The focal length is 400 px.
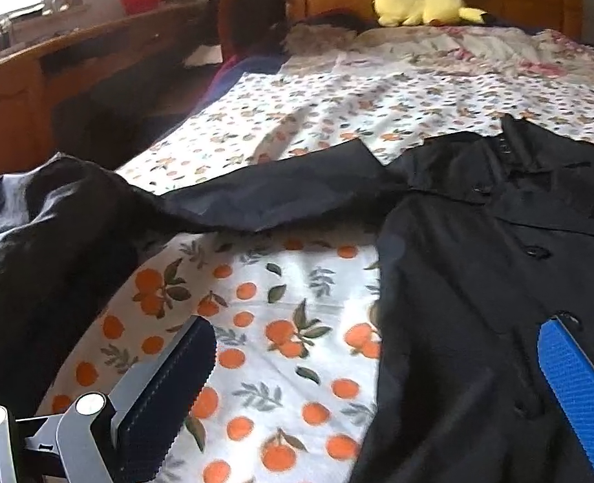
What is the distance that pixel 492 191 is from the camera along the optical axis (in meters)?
0.45

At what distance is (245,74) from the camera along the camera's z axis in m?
1.12

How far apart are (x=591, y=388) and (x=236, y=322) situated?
1.008 feet

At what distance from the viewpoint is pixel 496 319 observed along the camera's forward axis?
29.1 centimetres

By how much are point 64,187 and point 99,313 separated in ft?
0.41

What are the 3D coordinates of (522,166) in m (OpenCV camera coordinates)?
(0.319, -0.105, 0.494)

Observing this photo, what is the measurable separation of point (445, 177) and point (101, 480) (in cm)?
49.8

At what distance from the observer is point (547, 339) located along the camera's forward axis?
0.09m

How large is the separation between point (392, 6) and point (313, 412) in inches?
65.96

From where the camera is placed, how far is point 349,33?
1.48 meters

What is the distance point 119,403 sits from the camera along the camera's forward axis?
0.261ft

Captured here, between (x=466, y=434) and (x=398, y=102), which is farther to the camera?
(x=398, y=102)

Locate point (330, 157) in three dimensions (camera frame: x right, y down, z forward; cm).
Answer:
(4.1, -10.4, 48.7)

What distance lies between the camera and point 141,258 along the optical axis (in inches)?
14.99

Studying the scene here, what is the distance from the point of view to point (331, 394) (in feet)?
0.89

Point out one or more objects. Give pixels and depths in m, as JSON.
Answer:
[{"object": "black double-breasted coat", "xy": [541, 291], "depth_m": 0.307}]

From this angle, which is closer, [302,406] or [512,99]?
[302,406]

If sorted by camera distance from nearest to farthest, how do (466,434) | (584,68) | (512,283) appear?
(466,434), (512,283), (584,68)
